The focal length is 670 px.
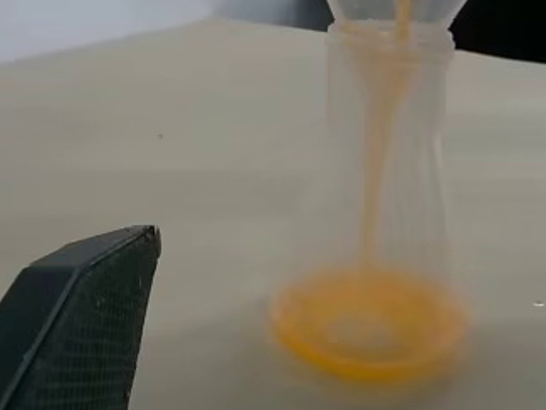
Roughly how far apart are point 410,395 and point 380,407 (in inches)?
0.55

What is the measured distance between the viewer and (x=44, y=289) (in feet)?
0.243

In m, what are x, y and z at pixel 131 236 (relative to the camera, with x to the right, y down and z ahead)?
(-0.019, 0.004, 0.095)

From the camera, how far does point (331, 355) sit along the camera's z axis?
0.259 m

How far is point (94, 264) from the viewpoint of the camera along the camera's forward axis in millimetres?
80

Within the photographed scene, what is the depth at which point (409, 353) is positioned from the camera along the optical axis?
263 millimetres

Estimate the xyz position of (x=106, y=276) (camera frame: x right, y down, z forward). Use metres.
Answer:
(-0.020, 0.009, 0.082)

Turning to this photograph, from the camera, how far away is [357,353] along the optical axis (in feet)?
0.857

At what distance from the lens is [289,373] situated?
254 mm

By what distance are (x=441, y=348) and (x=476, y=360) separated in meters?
0.015

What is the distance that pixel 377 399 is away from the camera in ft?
0.794

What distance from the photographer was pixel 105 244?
9.1 cm

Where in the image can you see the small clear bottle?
[387, 165]
